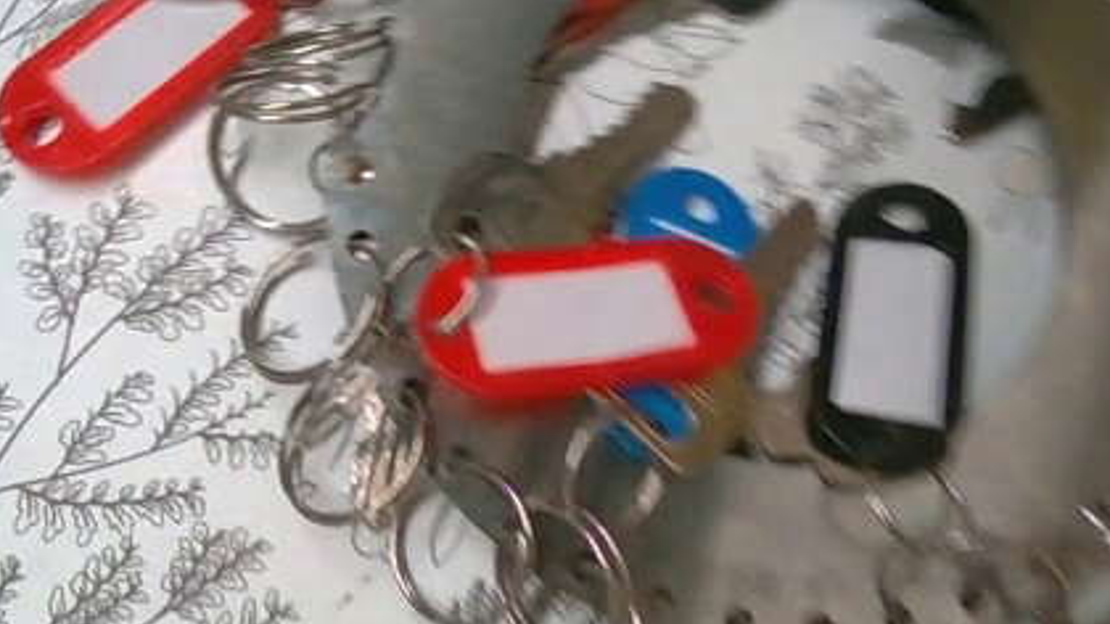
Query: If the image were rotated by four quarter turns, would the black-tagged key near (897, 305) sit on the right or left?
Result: right
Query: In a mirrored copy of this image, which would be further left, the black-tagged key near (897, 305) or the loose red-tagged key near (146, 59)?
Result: the black-tagged key
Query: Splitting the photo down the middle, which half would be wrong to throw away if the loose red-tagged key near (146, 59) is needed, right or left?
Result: left
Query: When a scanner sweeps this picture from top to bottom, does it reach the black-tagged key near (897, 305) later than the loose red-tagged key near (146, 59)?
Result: yes
